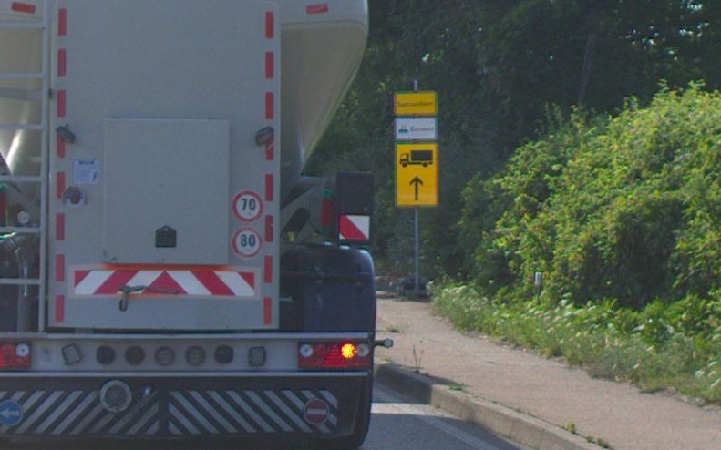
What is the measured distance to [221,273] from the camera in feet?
58.9

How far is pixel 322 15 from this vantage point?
18.4 m

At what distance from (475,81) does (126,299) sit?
104 feet

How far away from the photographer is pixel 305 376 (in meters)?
18.0

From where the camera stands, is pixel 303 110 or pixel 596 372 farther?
pixel 596 372

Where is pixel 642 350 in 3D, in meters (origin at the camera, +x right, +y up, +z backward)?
(2.24, -0.99, -24.88)

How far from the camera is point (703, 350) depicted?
2453cm

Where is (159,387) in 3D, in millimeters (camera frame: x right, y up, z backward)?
(-1163, -932, -17981)

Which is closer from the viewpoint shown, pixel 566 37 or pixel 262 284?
pixel 262 284

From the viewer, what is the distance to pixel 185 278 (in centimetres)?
1798

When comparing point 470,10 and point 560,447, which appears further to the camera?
point 470,10

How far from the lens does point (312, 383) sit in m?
18.0

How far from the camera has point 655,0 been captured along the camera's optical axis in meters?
47.0

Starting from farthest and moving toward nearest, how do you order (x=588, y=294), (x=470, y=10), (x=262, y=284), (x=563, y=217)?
(x=470, y=10)
(x=563, y=217)
(x=588, y=294)
(x=262, y=284)

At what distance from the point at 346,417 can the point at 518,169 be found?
90.7 feet

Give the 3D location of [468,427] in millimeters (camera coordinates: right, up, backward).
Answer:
(721, -1356, -21029)

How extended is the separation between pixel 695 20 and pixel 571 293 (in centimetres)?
1338

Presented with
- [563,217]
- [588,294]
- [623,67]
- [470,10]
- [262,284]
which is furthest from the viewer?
[470,10]

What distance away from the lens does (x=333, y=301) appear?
59.5ft

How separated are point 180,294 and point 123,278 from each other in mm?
353

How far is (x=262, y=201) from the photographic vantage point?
1808cm

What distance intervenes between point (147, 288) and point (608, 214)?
47.0 feet

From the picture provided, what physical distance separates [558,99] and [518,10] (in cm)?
140
